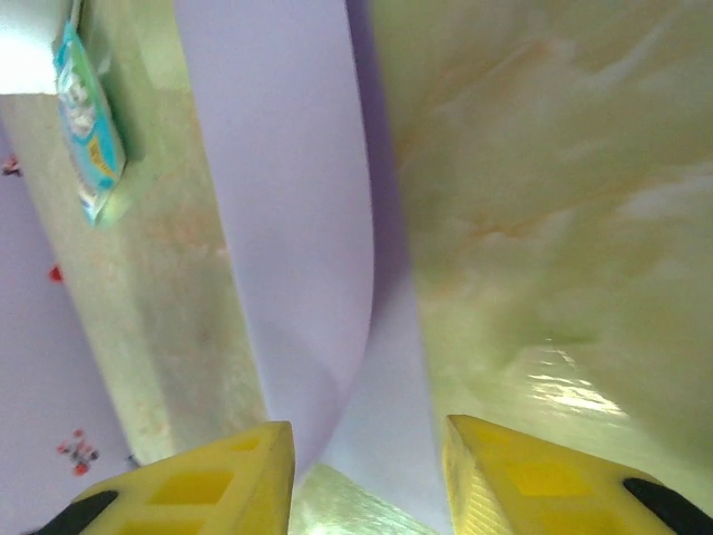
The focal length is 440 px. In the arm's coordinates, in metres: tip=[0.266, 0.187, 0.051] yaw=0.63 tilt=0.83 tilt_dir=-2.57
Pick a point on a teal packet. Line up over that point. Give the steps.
Teal packet: at (85, 114)
Going straight down, the gripper lands at: (473, 363)
Offset right in the picture ≈ -0.239 m
Offset up in the picture ≈ 0.062 m
Picture right, in the arm's axes = (cos(yaw), sin(yaw)) = (cos(0.63), sin(0.63)) = (0.808, 0.589)
Picture up, in the arm's axes = (-sin(yaw), cos(yaw)) = (-0.589, 0.808)
Move = offset right × picture right + offset up × picture up = -0.239 × (0.808, 0.589) + 0.062 × (-0.589, 0.808) = (-0.230, -0.091) m
New position = tip + move = (0.266, 0.187) + (-0.230, -0.091) = (0.036, 0.096) m
Distance to move = √((-0.230)² + (-0.091)²) = 0.247 m
Lined up to begin with (within 0.02 m)? 0.247 ≥ 0.02, so no
